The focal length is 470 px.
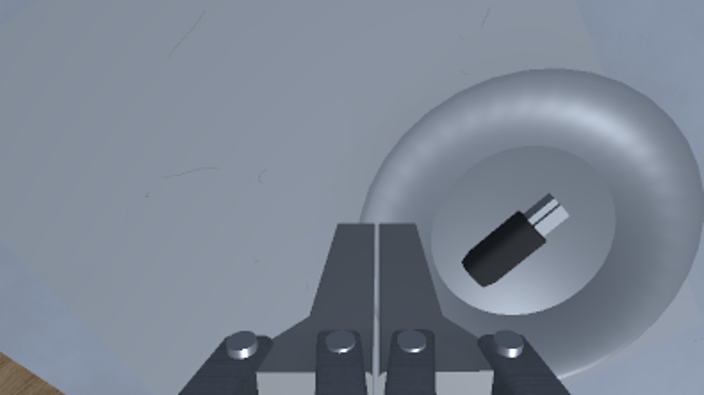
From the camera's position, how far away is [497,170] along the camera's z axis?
203 millimetres

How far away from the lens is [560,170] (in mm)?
202

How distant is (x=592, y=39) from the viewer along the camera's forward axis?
0.186 meters

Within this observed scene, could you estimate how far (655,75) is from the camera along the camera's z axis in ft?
0.624

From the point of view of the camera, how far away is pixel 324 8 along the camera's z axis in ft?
0.606

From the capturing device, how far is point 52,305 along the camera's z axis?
239mm

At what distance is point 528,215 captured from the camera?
0.202 metres

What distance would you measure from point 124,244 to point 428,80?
0.515 ft

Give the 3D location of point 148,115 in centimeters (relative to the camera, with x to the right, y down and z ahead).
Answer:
(-8.4, -3.5, 20.3)

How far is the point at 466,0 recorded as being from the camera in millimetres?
181

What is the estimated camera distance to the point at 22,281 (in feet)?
0.769

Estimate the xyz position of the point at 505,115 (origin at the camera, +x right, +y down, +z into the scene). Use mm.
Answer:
(64, -34, 186)

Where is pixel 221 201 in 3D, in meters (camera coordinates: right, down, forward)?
(-0.057, 0.002, 0.216)
